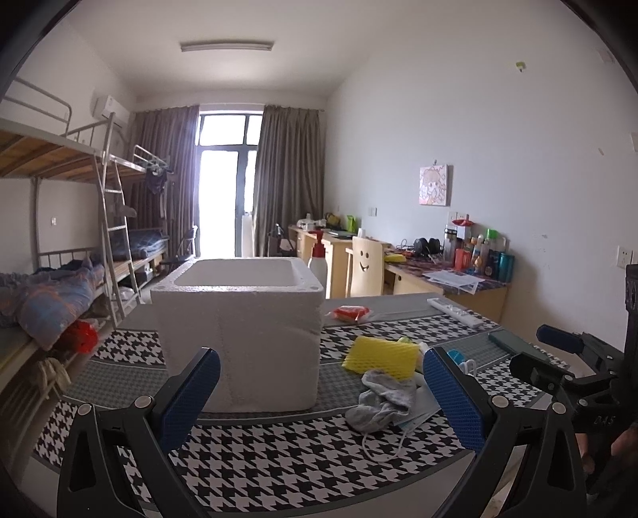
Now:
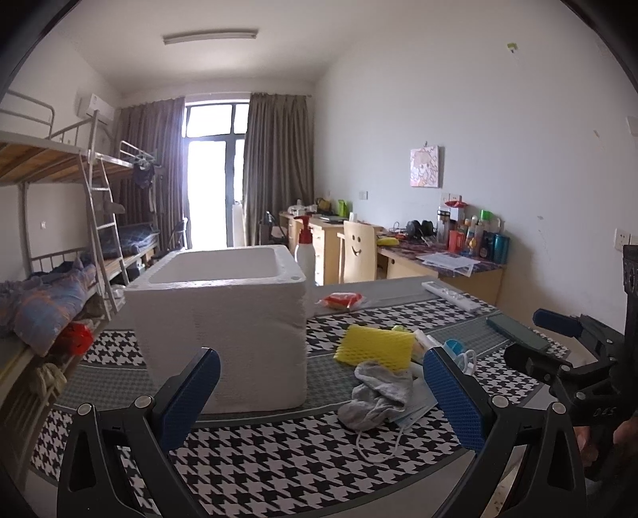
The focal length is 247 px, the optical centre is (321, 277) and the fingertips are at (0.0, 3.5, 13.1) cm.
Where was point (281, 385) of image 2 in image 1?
[294, 388]
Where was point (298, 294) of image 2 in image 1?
[316, 303]
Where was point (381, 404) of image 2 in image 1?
[387, 408]
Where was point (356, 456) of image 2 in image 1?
[362, 455]
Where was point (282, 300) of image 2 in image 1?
[301, 308]
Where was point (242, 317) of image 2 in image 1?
[264, 322]
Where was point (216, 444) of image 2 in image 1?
[229, 441]
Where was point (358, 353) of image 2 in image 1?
[365, 362]
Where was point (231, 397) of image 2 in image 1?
[243, 397]
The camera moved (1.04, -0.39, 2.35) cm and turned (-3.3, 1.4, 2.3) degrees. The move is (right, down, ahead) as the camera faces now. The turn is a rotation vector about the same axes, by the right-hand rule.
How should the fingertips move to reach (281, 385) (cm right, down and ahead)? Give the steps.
Same point in image 1: (294, 388)
Lens distortion: too large to triangulate
Depth by eye: about 24.6 cm
Right of the camera: about -4.3 cm
Down from the camera: about 11.7 cm
From the fingertips = (right, down, depth) - fingertips = (-4.3, 11.7, 24.6) - (0.0, 3.5, 13.1) = (-4.3, 8.2, 11.5) cm
Would the fingertips close on that exact spot? no
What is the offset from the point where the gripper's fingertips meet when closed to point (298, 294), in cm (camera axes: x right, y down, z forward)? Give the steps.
Same point in image 1: (316, 303)
Lens distortion: too large to triangulate
Depth by eye: about 21.7 cm
Right of the camera = (x - centre x) * depth / focal length = (298 - 321) * 21.7 / 247 = -2.0 cm
Down from the camera = (y - centre y) * depth / focal length = (294 - 277) * 21.7 / 247 = 1.5 cm
From the fingertips = (right, down, depth) - fingertips = (-2.0, 1.5, 21.7) - (0.0, 3.5, 13.1) = (-2.0, -2.0, 8.6) cm
Would the fingertips close on that exact spot? no
